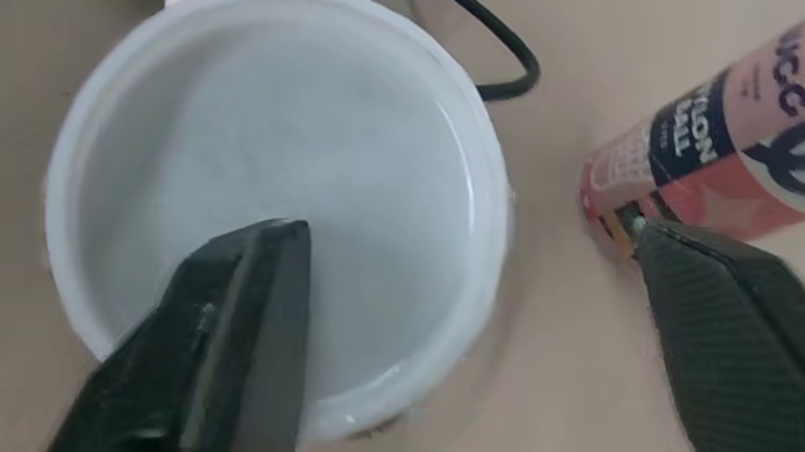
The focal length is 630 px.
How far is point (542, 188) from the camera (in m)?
0.290
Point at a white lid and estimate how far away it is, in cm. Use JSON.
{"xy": [275, 202], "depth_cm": 10.4}
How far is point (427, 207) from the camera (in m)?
0.104
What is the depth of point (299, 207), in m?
0.104
